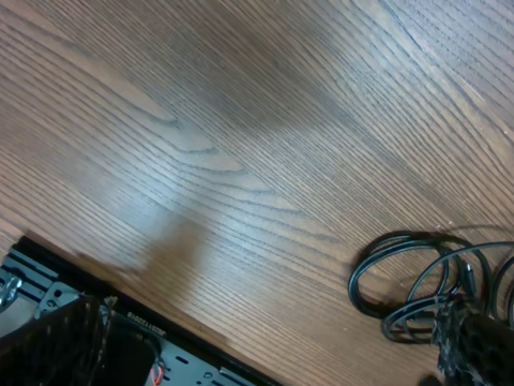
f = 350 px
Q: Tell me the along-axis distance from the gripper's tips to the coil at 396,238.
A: About 20.1 cm, forward only.
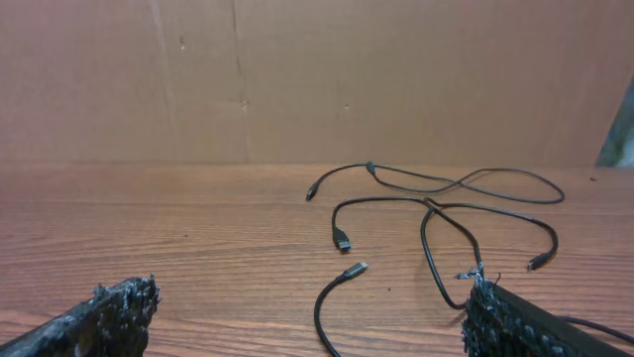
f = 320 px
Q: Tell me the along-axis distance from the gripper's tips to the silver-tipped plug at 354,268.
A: About 21.5 cm, forward only.
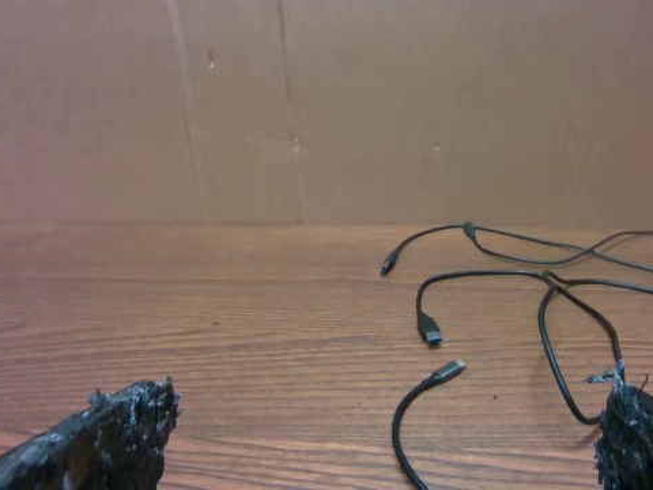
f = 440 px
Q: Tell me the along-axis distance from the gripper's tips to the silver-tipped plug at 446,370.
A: About 21.1 cm, forward only.
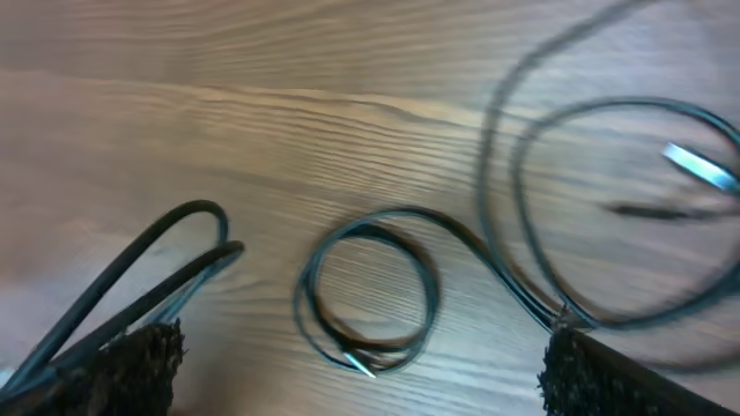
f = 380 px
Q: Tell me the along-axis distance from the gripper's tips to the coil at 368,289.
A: About 16.6 cm, forward only.
